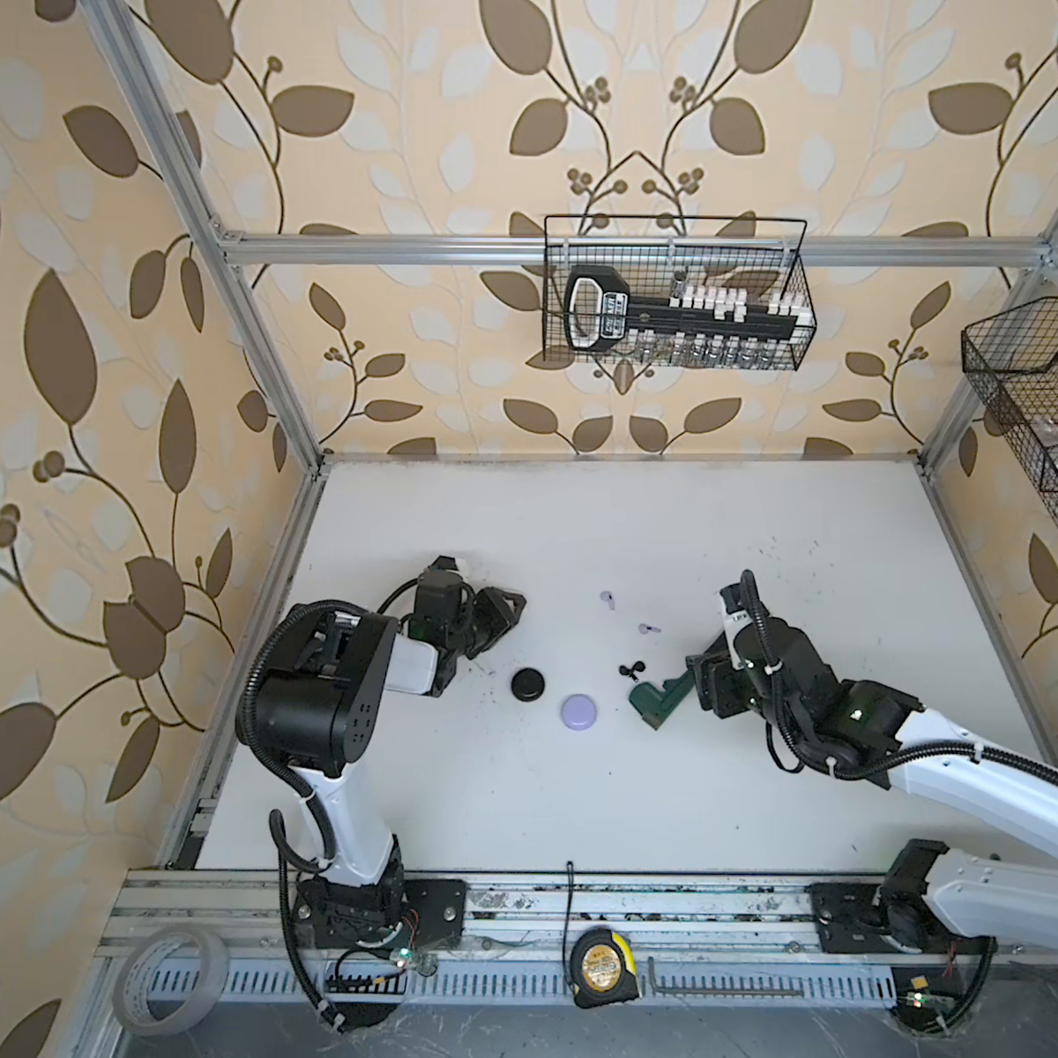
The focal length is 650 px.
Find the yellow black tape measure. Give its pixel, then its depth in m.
(604, 969), 0.690 m
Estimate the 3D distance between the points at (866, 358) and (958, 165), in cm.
30.5
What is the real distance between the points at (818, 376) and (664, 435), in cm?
28.7
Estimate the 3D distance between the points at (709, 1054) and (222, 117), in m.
1.23
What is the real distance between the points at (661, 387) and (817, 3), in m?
0.55
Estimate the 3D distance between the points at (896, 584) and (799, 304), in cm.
49.4
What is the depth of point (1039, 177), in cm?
86.8
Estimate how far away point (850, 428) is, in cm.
120.0
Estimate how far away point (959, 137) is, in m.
0.83
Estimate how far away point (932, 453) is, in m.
1.22
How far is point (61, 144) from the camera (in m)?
0.69
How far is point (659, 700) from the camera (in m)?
0.91
